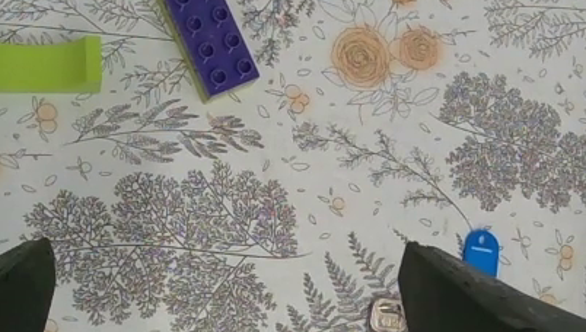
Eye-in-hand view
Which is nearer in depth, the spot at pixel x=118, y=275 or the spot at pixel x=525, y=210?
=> the spot at pixel x=118, y=275
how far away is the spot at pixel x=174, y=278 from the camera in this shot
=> 0.342 m
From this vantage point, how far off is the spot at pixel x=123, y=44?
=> 0.350 m
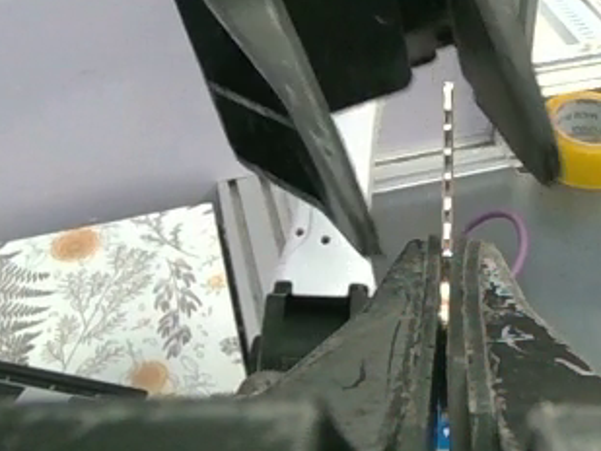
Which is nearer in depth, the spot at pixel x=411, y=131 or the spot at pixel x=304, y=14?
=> the spot at pixel x=304, y=14
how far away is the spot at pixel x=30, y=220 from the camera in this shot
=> 0.829 m
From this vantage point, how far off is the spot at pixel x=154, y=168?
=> 0.817 m
